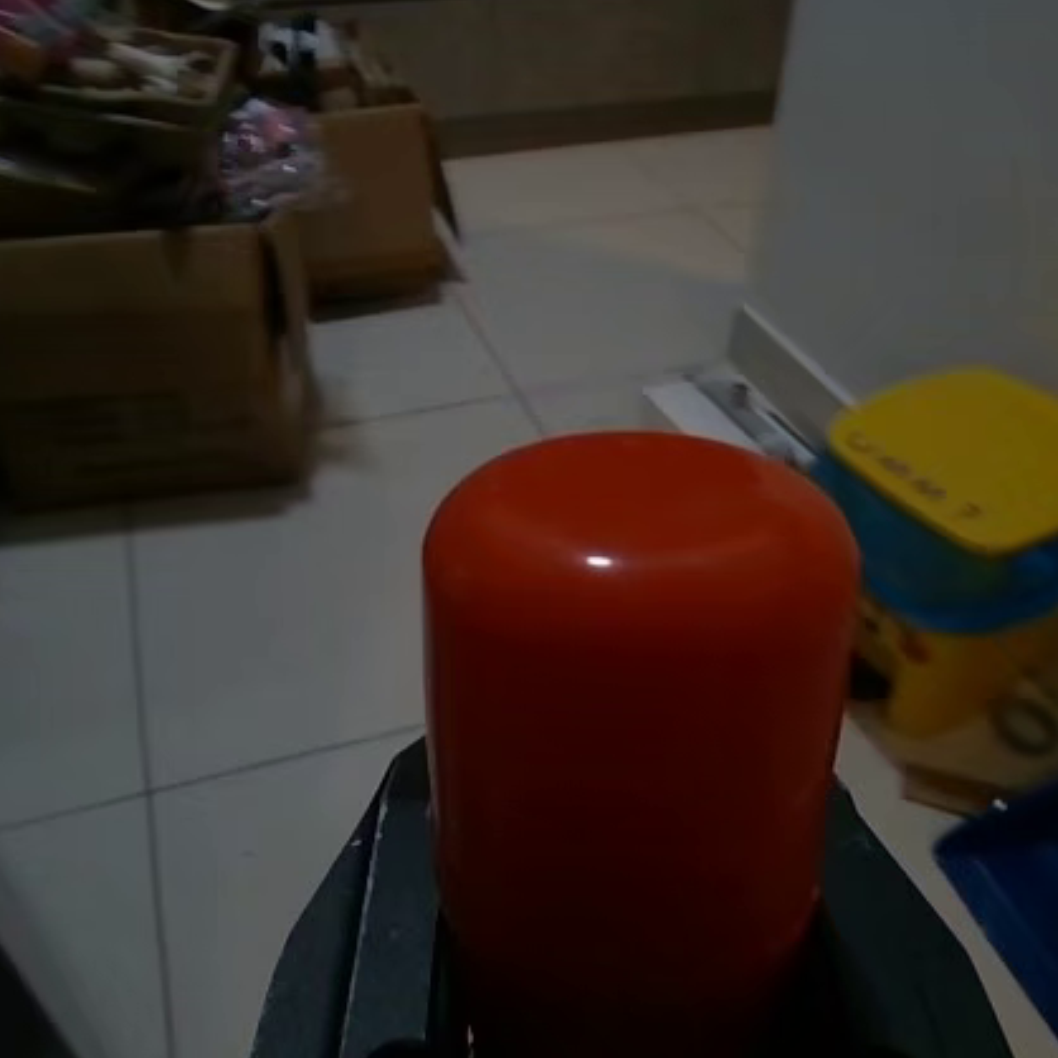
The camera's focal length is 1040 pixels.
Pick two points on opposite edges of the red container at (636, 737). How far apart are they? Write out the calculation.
True size ≈ 2.6 cm
Edge pixels: (431, 737), (836, 737)
Size in pixels = 836 - 431 = 405 px
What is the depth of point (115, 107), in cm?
105.4
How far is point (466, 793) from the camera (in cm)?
6.4
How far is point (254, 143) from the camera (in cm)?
113.8
